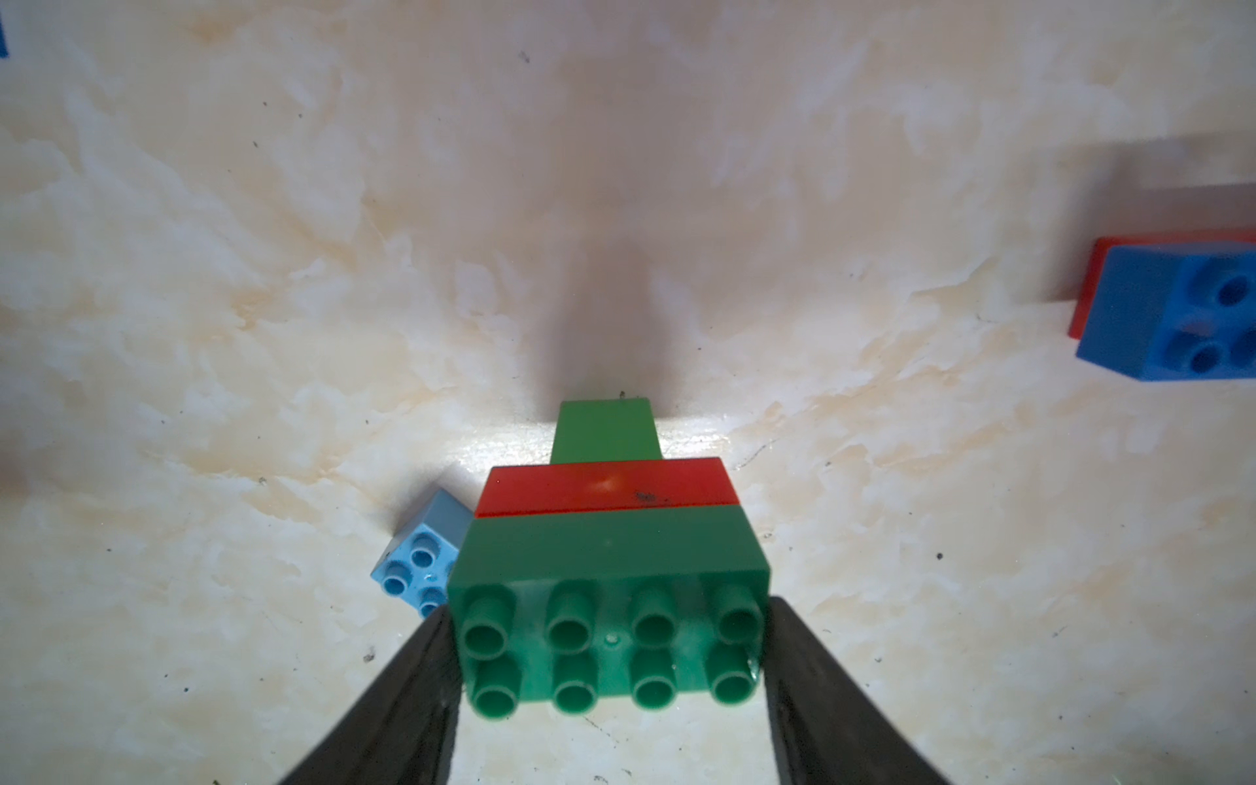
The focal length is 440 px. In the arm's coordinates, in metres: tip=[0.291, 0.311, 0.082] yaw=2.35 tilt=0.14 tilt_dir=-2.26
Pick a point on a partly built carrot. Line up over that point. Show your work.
Partly built carrot: pixel (606, 485)
Where the gripper would land: (616, 631)
Error right in the image ~ -0.002 m
Error up in the image ~ 0.023 m
Image right, in the arm's axes = (cos(yaw), sin(yaw)) = (cos(2.35), sin(2.35)) = (-0.703, 0.711)
Image up, in the arm's axes = (-sin(yaw), cos(yaw)) = (-0.711, -0.703)
Move = error right * image right + error up * image up = -0.002 * (-0.703, 0.711) + 0.023 * (-0.711, -0.703) = (-0.015, -0.018) m
New position = tip + move = (0.291, 0.311) + (-0.015, -0.018) = (0.276, 0.293) m
Length of the move = sqrt((-0.015)**2 + (-0.018)**2) = 0.023 m
Already lined up (within 0.02 m)? 0.023 >= 0.02, so no
